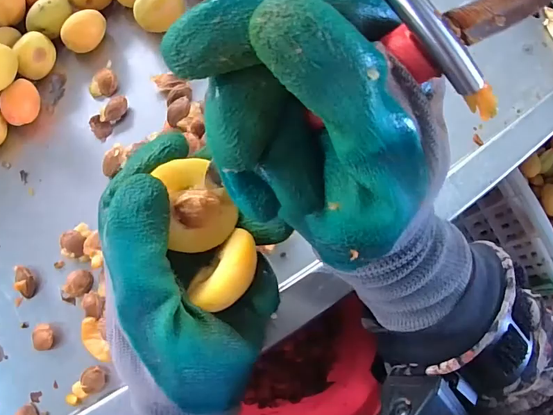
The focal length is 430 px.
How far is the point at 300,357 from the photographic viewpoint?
1.951 feet

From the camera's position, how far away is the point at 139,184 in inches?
7.17

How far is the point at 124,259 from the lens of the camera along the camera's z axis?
17.0 centimetres

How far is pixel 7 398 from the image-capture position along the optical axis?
270mm

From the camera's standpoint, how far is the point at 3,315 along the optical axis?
0.288 m
